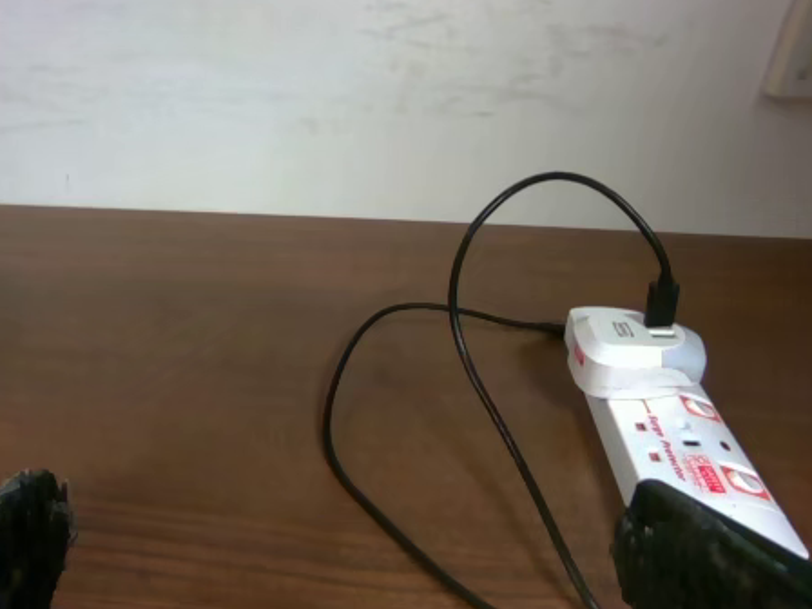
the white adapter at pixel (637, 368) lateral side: Right
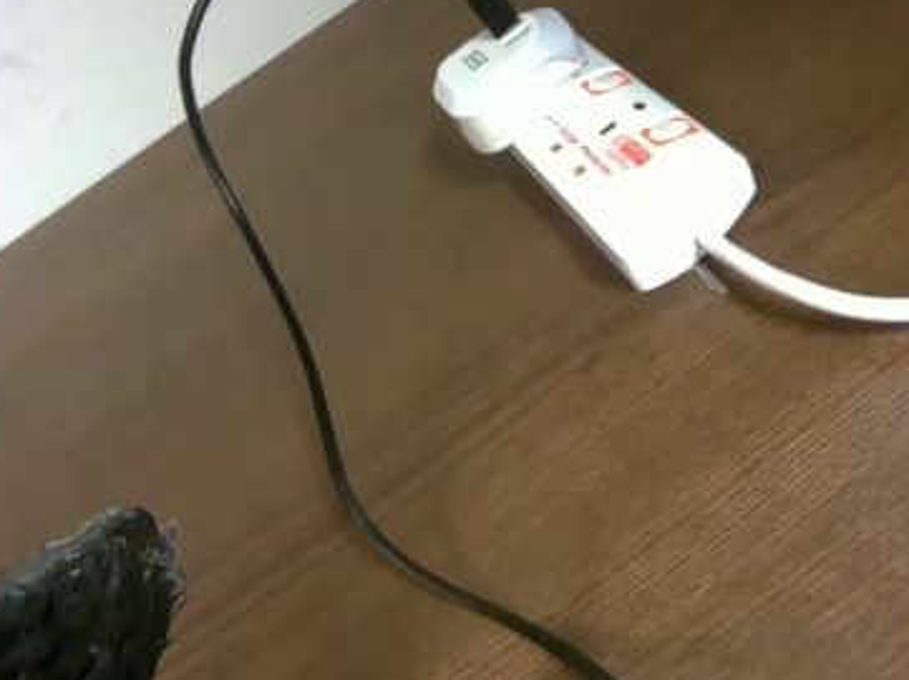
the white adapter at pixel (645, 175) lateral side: Right
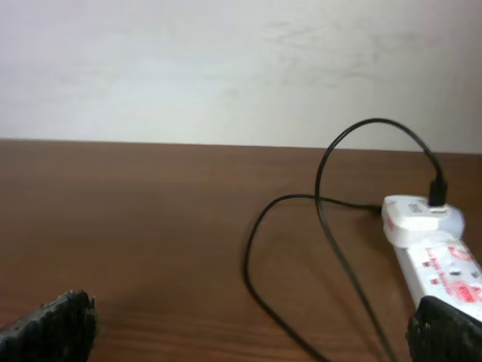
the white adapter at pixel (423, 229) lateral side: Right
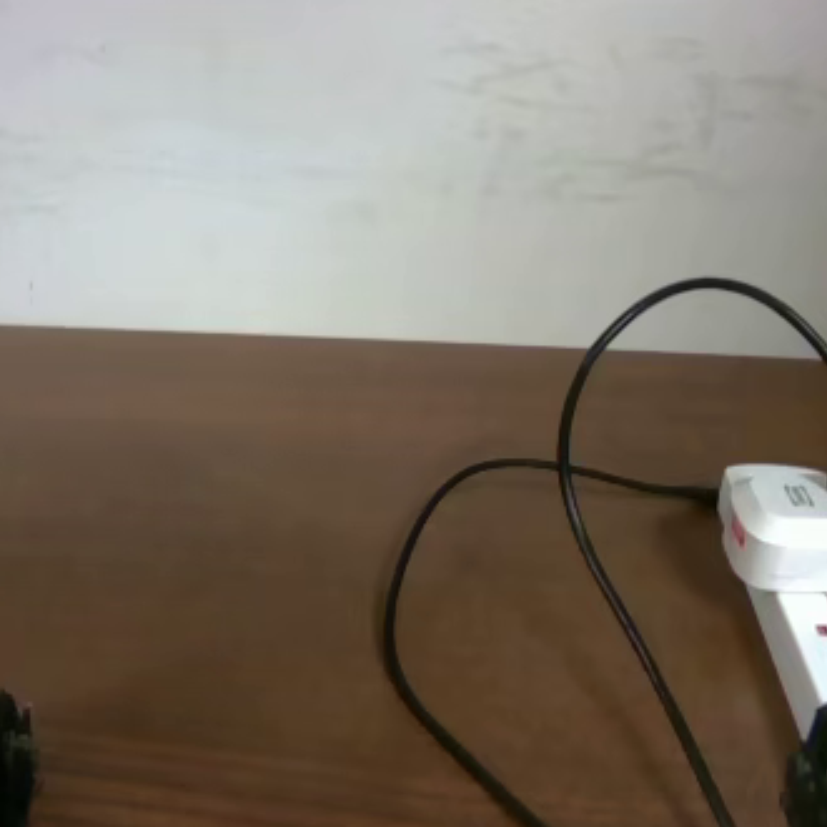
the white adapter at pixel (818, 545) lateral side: Right
